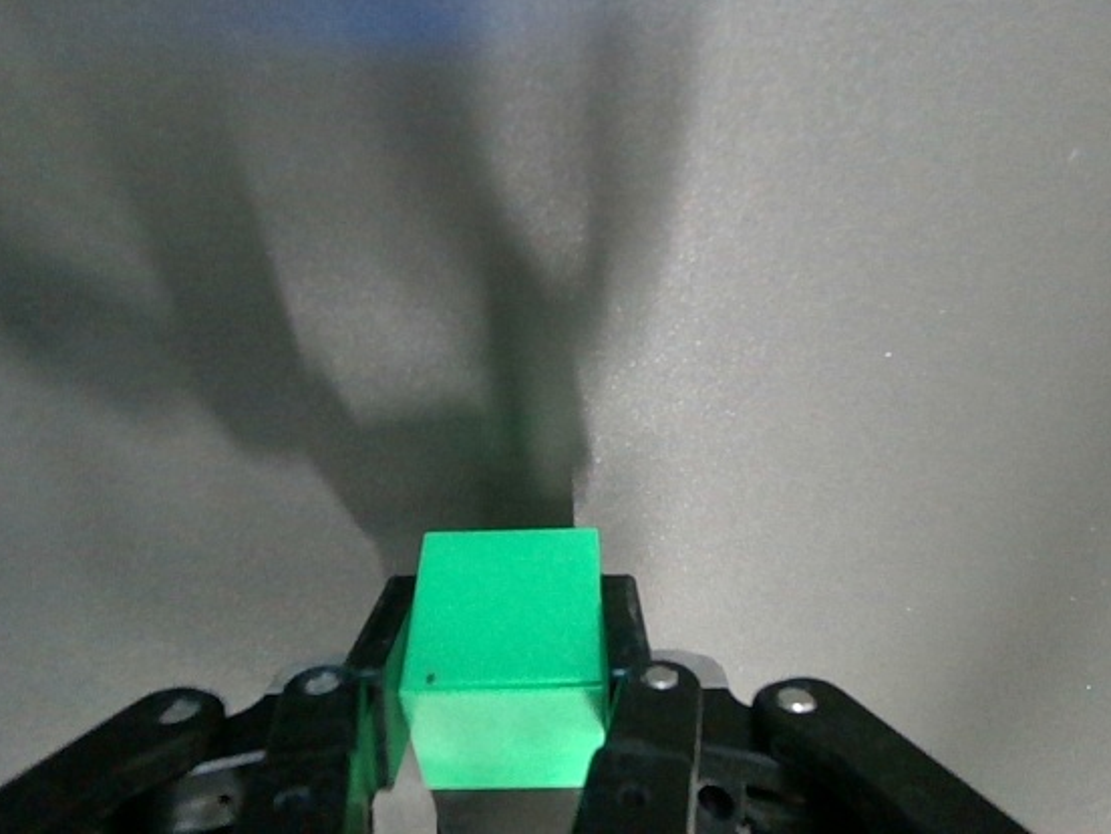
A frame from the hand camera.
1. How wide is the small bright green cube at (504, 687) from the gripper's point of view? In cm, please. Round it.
approx. 3cm
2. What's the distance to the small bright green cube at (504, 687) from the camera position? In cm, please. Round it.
approx. 13cm
